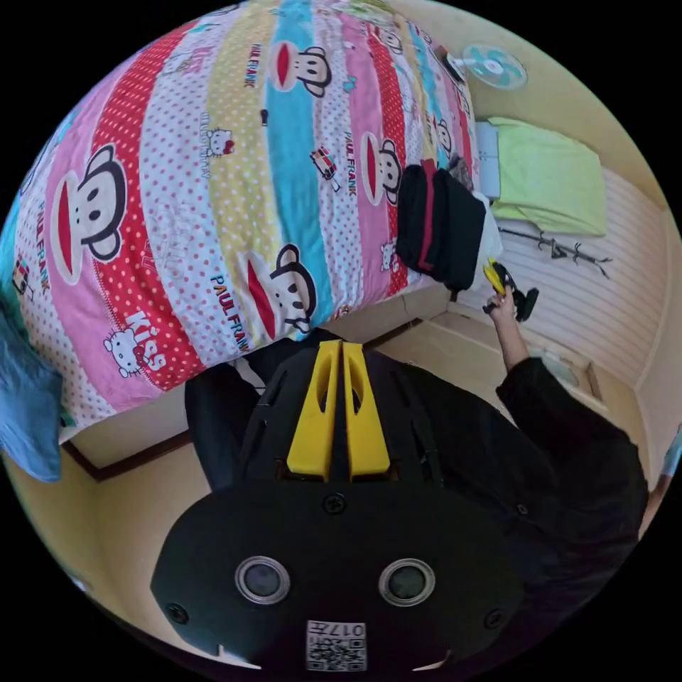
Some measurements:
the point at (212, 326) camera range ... 25.7 cm
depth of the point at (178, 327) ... 22.0 cm
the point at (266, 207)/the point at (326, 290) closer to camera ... The point at (266, 207)
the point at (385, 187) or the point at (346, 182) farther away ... The point at (385, 187)
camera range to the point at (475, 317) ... 188.6 cm
